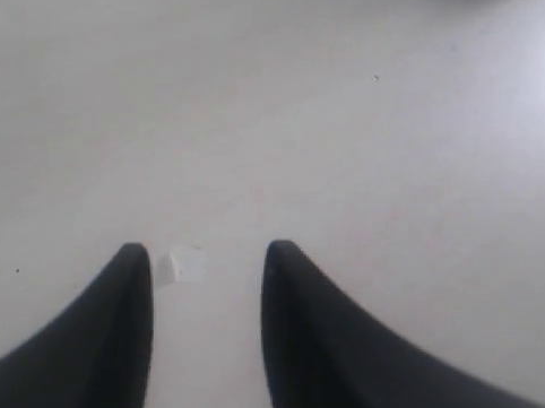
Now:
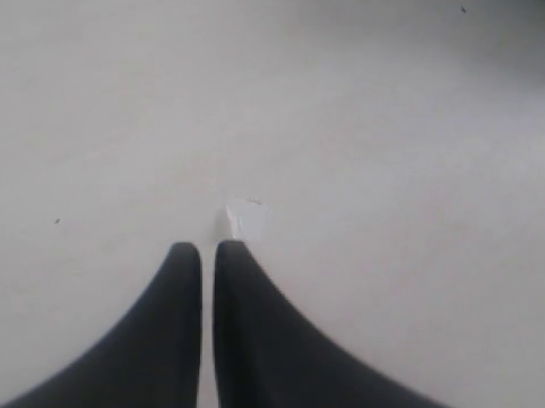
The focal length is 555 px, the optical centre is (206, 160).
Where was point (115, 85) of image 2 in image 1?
[74, 149]
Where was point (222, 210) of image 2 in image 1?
[167, 255]
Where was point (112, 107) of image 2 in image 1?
[70, 168]
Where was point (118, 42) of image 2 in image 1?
[76, 112]
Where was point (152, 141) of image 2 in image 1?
[105, 196]
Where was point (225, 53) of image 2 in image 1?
[170, 119]
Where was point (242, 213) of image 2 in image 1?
[185, 257]
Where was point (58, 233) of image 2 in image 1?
[21, 279]
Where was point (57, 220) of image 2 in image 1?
[20, 268]
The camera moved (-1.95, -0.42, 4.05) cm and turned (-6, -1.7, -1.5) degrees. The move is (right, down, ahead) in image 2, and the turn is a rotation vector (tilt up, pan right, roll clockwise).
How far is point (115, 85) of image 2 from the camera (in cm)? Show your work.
Match in image 1: (74, 149)
Lens distortion: small
Without the rotation = (74, 149) rotated by (6, 1.7, 1.5) degrees = (91, 88)
Parallax in x = 91 - 115 = -24 px
Pixels from centre = 91 - 206 = -115 px
Depth = (focal length * move right - pixels from centre * move ahead) / parallax = (555 * (-1.95) - (-115) * 4.05) / (-24) = (-1082.25 - (-465.75)) / (-24) = -616.5 / (-24) = 25.7 cm
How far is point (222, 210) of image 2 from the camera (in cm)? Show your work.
Match in image 1: (167, 255)
Lens distortion: small
Without the rotation = (167, 255) rotated by (6, 1.7, 1.5) degrees = (182, 195)
Parallax in x = 182 - 222 = -40 px
Pixels from centre = 182 - 206 = -24 px
Depth = (focal length * move right - pixels from centre * move ahead) / parallax = (555 * (-1.95) - (-24) * 4.05) / (-40) = (-1082.25 - (-97.2)) / (-40) = -985.05 / (-40) = 24.6 cm
